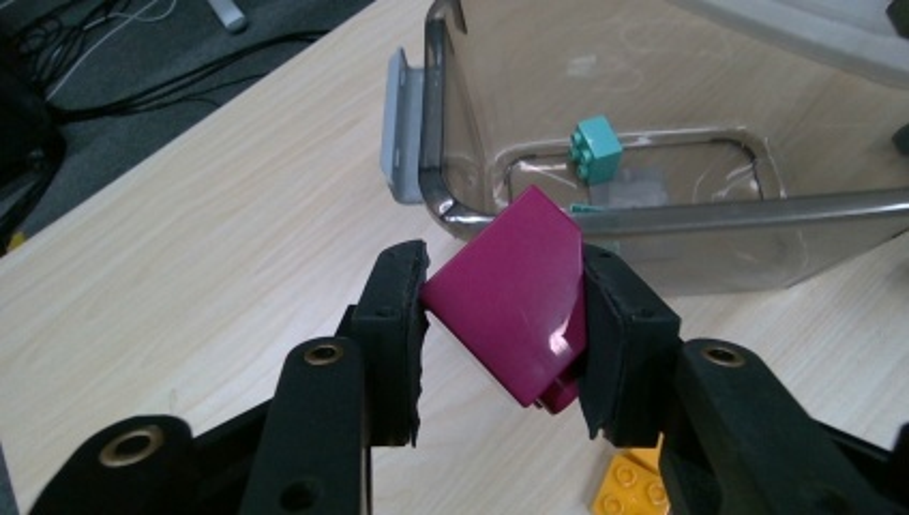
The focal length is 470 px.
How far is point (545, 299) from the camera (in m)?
0.095
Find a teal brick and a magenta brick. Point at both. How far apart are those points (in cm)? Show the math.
Teal brick: pixel (594, 151), depth ≈ 30.1 cm
Magenta brick: pixel (513, 297), depth ≈ 9.6 cm
Difference across the image ≈ 11.0 cm
Depth difference = 30.1 - 9.6 = 20.5 cm
Total distance = √(difference across the image² + depth difference²) = √(11.0² + 20.5²) = 23.3 cm
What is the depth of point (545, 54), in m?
0.289
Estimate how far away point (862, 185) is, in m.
0.301
